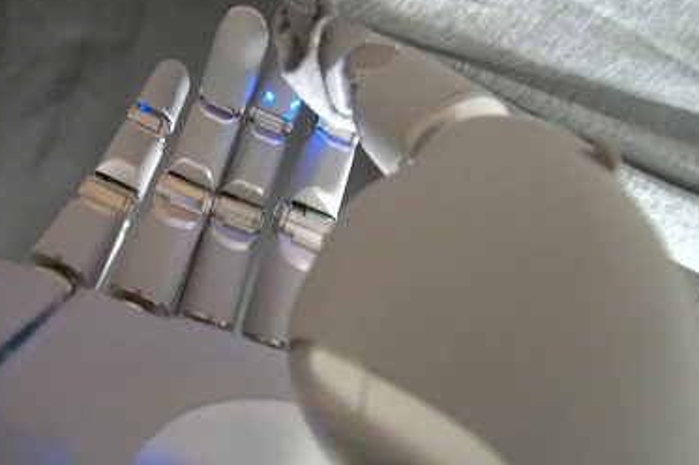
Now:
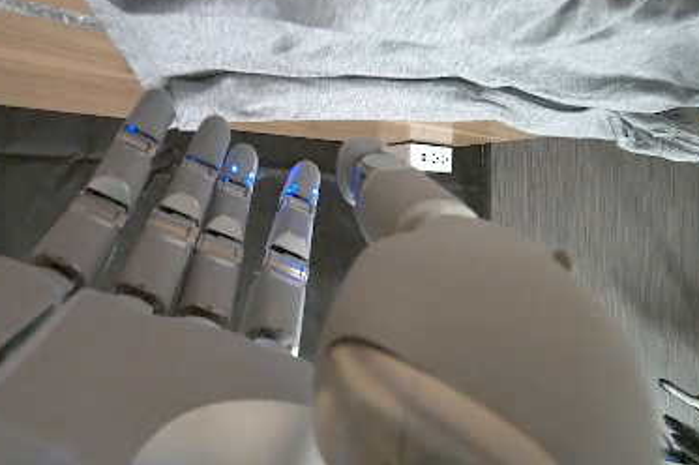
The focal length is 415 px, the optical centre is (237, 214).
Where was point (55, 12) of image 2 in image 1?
out of view
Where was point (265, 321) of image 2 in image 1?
moved
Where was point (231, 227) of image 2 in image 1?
moved
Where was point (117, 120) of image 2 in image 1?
out of view
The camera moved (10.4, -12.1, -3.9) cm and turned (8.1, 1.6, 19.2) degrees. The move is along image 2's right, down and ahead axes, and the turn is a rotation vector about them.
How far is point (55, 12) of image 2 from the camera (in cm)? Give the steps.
In image 1: out of view, so can't triangulate
Estimated depth ≈ 22.7 cm
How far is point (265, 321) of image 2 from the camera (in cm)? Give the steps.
In image 1: it moved, so can't triangulate
Estimated depth ≈ 11.0 cm
